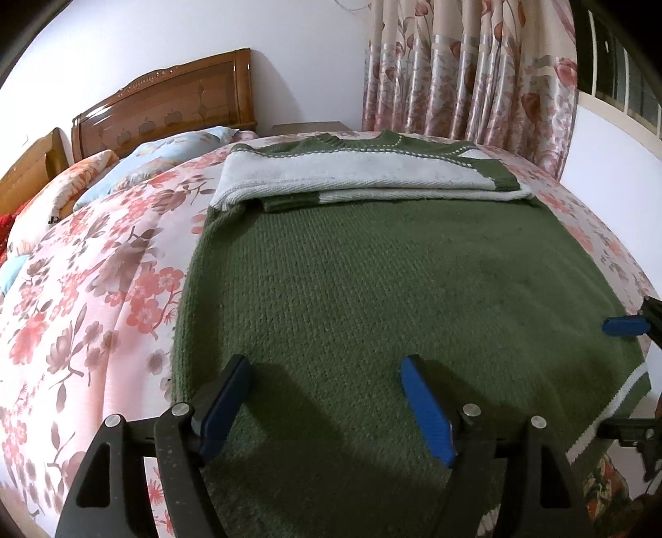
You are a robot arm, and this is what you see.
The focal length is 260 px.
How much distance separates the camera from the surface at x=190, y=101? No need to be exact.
~110 cm
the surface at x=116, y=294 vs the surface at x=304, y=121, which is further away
the surface at x=304, y=121
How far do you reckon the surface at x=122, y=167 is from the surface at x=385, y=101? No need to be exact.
~129 cm
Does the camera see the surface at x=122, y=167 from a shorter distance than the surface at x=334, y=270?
no
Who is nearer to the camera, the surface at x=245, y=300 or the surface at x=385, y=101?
the surface at x=245, y=300
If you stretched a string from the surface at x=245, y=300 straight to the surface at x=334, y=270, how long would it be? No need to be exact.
~6 cm
